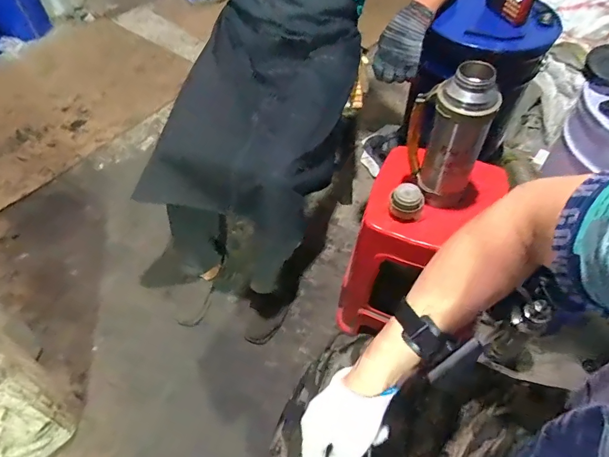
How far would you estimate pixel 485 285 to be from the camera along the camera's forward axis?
1.382 ft

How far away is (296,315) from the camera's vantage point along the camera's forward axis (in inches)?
49.71

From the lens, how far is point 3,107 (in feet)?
6.909

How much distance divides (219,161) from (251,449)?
0.715m

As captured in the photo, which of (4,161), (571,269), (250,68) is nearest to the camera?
(571,269)

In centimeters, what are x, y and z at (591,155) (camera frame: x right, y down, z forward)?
(50.1, -12.7, 71.4)

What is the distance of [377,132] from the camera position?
1677 millimetres

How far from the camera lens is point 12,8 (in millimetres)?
2129

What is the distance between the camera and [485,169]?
100.8cm

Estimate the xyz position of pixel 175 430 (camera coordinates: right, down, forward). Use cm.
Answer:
(-34.2, 53.4, 108.4)

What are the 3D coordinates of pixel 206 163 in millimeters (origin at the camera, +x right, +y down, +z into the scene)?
(-248, -165, 1042)

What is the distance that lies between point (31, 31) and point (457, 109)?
246.9 centimetres

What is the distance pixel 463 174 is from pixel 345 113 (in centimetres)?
46.0

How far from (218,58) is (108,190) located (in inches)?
36.38

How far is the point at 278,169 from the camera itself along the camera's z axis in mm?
1143

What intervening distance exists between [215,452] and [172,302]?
1.462 feet

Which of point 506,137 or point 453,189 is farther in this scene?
point 506,137

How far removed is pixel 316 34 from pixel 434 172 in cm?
47.1

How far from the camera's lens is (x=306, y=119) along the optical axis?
3.714 feet

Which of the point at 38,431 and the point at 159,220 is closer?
the point at 38,431

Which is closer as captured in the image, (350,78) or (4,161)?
(350,78)

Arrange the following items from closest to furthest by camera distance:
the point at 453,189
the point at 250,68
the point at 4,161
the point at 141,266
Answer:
the point at 453,189 < the point at 250,68 < the point at 141,266 < the point at 4,161

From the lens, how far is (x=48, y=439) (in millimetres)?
960
